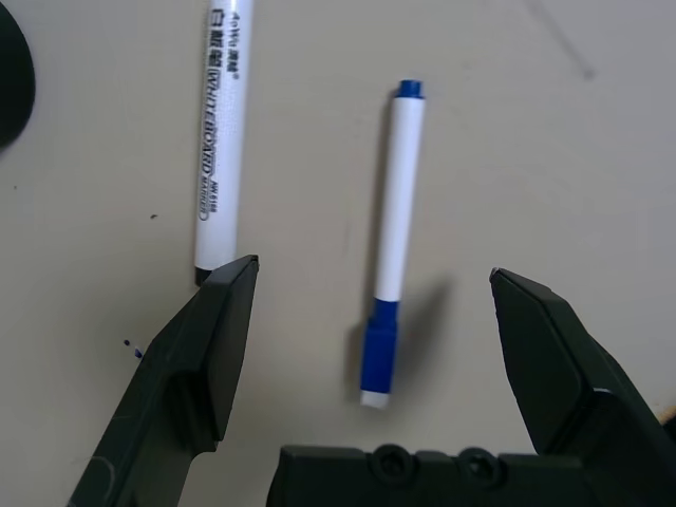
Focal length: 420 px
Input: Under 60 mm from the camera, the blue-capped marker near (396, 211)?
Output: No.
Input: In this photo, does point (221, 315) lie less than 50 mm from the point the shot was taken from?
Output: No.
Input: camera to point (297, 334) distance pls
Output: Around 155 mm.
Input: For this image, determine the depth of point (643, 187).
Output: Around 125 mm.
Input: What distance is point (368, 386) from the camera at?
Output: Around 152 mm.
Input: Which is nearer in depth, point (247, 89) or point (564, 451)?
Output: Point (564, 451).
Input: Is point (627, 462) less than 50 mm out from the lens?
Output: No.
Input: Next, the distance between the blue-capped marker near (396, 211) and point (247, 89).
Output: Around 64 mm.
